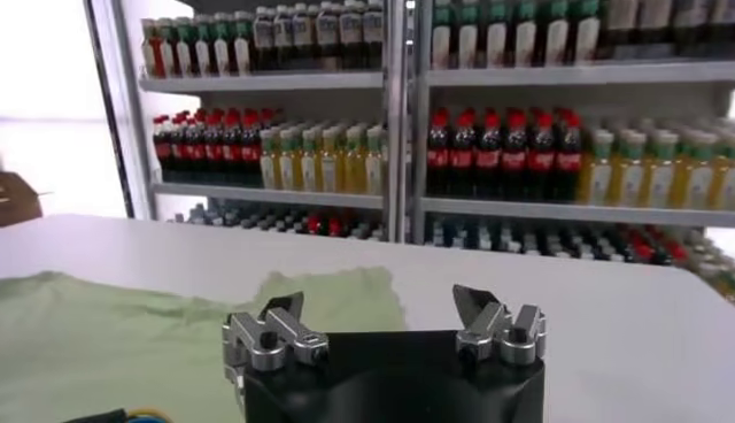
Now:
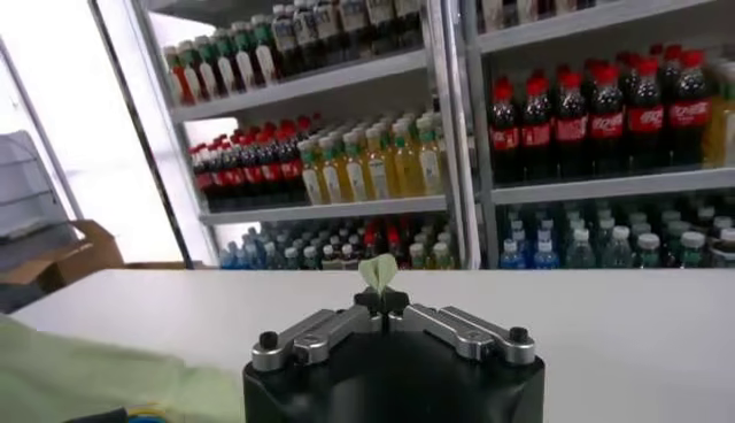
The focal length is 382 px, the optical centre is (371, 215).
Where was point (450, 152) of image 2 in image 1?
[393, 161]
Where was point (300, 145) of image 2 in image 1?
[262, 133]
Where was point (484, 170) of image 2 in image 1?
[418, 180]
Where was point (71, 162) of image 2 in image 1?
out of view
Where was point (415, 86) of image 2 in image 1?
[370, 102]
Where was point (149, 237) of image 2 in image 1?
[79, 201]
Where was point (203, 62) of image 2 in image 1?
[181, 41]
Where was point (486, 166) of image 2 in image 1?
[420, 177]
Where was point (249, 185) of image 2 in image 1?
[208, 162]
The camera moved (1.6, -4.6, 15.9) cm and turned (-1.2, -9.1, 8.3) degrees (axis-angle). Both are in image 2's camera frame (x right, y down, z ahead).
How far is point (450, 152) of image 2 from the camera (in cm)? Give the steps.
Same point in image 1: (393, 161)
Lens distortion: small
With the camera's turn undone = (393, 161) rotated by (1.2, 9.1, -8.3) degrees = (446, 144)
Shift in y = 144 - 152 = -8 px, too small to triangulate
Depth by eye ~ 84.6 cm
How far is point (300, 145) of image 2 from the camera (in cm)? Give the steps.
Same point in image 1: (262, 133)
Lens distortion: small
With the camera's turn undone = (262, 133) rotated by (1.2, 9.1, -8.3) degrees = (314, 139)
Shift in x = 314 - 300 = 14 px
Pixels from centre = 314 - 371 = -57 px
Depth = (focal length * move right - pixels from centre * move ahead) / shift = (382 * 1.6 - (-57) * 15.9) / 14 = (611.2 - (-906.3)) / 14 = 1517.5 / 14 = 108.4 cm
